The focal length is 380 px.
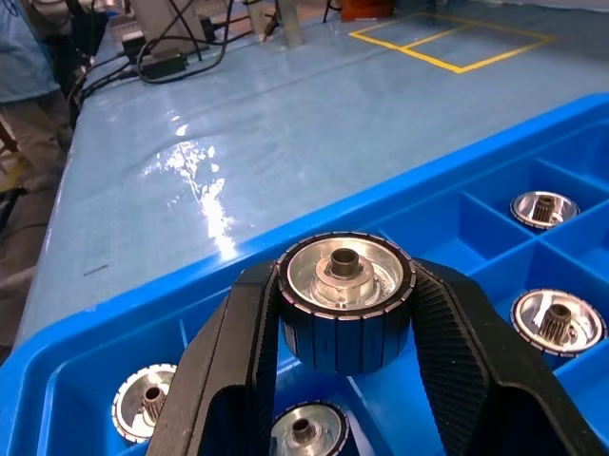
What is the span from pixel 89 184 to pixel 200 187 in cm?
13.9

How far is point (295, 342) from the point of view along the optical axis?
0.092m

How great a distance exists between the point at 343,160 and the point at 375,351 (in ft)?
0.938

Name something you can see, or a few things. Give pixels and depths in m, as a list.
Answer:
- metal roller [344,302]: 0.085 m

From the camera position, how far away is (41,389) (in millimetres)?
144

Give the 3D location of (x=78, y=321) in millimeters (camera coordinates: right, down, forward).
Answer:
(-90, 39, 155)

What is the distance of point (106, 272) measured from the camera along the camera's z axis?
11.54 inches

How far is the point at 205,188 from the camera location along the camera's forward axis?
1.188 feet

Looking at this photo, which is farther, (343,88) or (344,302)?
(343,88)

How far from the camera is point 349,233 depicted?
0.339ft

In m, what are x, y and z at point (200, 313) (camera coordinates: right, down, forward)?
(-0.043, 0.038, 0.167)

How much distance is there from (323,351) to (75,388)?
0.125 meters

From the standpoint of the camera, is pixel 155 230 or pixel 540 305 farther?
pixel 155 230

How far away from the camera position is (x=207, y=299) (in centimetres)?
16.6

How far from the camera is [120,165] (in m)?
0.430

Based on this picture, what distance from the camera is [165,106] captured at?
545 millimetres

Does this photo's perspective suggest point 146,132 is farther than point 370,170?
Yes

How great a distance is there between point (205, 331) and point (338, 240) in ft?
0.149
